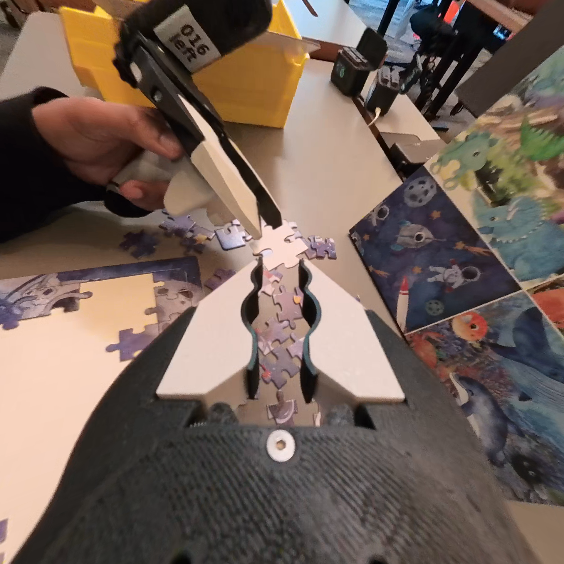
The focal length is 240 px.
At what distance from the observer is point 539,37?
20.8cm

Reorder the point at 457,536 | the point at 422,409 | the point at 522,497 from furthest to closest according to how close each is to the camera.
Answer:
the point at 522,497 → the point at 422,409 → the point at 457,536

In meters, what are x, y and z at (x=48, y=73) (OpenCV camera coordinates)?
(-0.340, -0.303, 0.345)

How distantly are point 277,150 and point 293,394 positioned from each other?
1.166ft

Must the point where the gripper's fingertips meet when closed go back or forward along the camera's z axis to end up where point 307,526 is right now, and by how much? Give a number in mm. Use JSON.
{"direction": "back", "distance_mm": 113}

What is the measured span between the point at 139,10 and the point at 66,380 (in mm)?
278

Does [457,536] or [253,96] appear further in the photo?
[253,96]

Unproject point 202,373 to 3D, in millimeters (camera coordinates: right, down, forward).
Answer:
(-23, 27, 69)

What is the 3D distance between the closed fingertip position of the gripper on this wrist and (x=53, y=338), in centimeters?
20.6

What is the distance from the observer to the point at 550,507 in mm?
220

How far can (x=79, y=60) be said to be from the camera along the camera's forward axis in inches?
11.19

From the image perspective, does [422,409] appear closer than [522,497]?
Yes

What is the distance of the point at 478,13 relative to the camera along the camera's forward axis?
1.458 m

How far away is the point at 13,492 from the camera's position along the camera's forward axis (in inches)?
6.06

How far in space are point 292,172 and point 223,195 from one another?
24.8 centimetres

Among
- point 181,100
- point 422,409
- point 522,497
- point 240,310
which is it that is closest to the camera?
point 422,409

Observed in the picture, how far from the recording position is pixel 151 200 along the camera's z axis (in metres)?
0.199

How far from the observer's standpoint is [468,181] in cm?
22.2

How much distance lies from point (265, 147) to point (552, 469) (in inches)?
18.49

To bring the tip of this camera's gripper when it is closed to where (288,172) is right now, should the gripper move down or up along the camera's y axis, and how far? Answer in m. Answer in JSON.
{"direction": "up", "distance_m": 0.153}

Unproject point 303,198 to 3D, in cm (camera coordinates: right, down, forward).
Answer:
(3.1, -12.1, 34.2)

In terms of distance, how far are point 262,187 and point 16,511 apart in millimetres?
276

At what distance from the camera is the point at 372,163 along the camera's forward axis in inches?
16.59

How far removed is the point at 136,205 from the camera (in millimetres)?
223

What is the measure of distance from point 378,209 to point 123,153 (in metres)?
0.267

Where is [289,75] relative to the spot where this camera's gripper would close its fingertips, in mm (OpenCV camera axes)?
(11, -276, 180)

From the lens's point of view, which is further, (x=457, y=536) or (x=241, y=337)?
(x=241, y=337)
